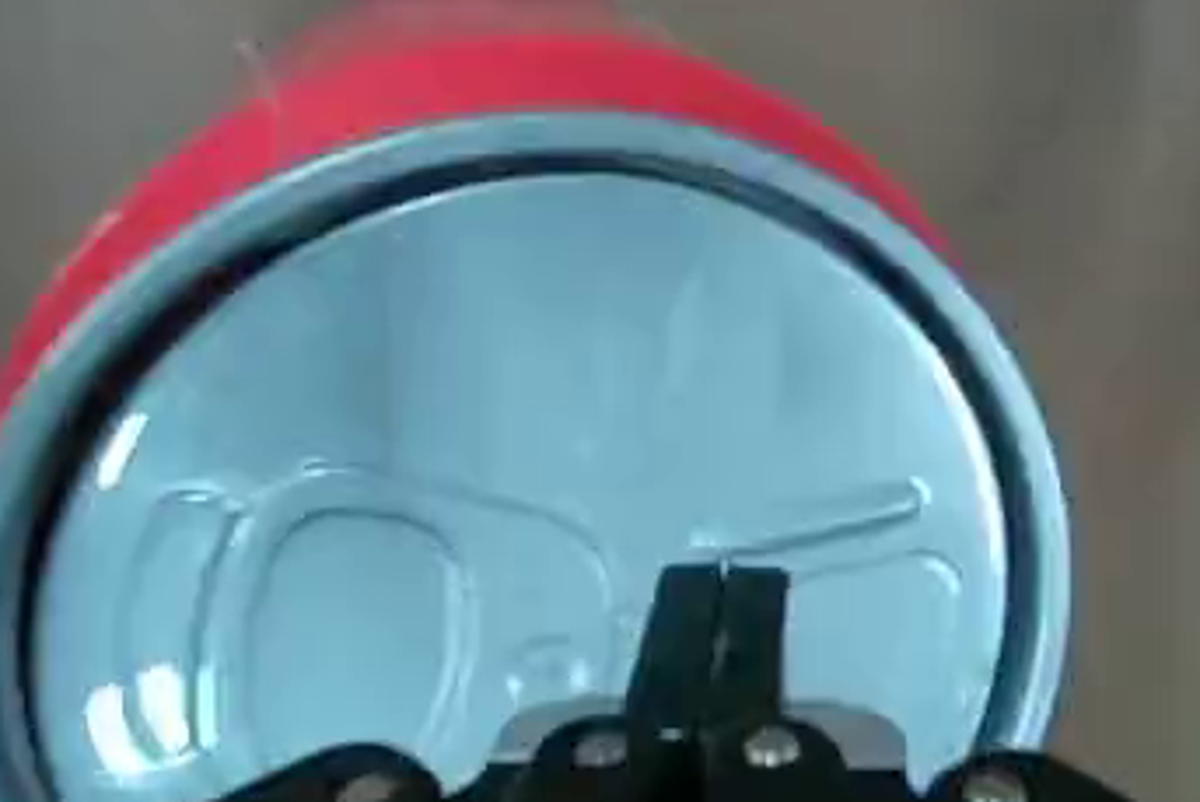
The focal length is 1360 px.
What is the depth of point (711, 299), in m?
0.175
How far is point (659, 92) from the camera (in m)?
0.178
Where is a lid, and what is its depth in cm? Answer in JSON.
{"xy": [386, 506], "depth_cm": 17.6}
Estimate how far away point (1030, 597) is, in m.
0.184
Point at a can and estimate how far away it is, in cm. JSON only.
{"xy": [509, 313], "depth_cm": 17.1}
